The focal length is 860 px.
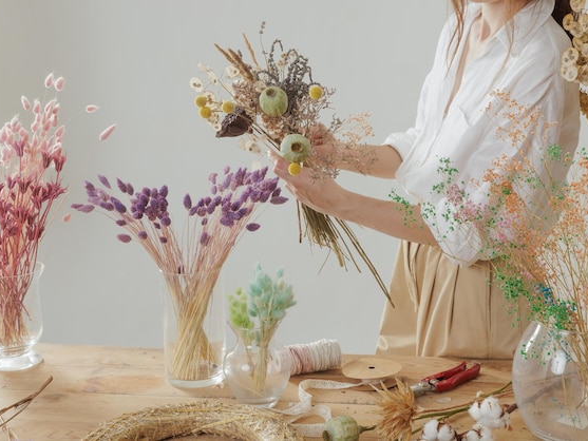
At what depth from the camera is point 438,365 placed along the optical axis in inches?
79.7

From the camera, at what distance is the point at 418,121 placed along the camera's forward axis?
2.59 metres

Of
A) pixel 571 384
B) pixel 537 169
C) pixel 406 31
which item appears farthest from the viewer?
pixel 406 31

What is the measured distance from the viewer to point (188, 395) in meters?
1.90

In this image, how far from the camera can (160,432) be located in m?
1.70

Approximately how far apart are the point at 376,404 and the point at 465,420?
185 mm

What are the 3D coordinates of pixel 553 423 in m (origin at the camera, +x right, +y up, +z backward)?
(0.49, -0.38, -1.62)

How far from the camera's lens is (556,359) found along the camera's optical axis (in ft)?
5.21

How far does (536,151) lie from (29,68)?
2.62 meters

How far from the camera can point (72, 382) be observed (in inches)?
77.8

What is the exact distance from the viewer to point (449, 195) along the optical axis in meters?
1.63

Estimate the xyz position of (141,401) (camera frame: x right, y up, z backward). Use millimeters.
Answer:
(-331, -394, -1880)

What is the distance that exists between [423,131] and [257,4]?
4.84 feet

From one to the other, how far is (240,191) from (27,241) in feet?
2.61

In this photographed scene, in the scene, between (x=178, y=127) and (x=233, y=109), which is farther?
(x=178, y=127)

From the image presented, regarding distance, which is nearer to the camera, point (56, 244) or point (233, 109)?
point (233, 109)

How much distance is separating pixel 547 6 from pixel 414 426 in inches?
42.7

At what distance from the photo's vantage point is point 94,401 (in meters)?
1.88

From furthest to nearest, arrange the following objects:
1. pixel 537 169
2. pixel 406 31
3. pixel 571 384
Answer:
1. pixel 406 31
2. pixel 537 169
3. pixel 571 384

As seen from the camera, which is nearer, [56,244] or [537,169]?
[537,169]

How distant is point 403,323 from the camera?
8.39ft

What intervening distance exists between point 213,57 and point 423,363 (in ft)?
6.88

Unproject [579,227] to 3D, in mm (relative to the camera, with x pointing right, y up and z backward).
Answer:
(494, -12, -1494)
